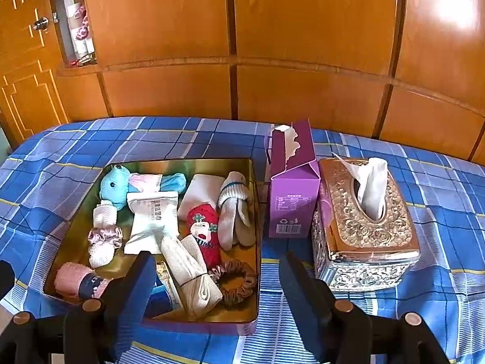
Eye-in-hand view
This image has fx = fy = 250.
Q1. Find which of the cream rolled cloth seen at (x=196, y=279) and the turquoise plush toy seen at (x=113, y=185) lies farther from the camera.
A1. turquoise plush toy

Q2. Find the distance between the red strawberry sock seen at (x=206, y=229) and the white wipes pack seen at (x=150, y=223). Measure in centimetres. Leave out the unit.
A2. 8

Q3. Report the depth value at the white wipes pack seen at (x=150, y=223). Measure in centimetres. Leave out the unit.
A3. 35

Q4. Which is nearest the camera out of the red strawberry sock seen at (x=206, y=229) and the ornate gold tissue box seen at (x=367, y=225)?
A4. ornate gold tissue box

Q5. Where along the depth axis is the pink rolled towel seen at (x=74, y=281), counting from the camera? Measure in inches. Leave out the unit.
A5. 11

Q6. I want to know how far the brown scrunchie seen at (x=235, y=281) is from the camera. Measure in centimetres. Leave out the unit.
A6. 31

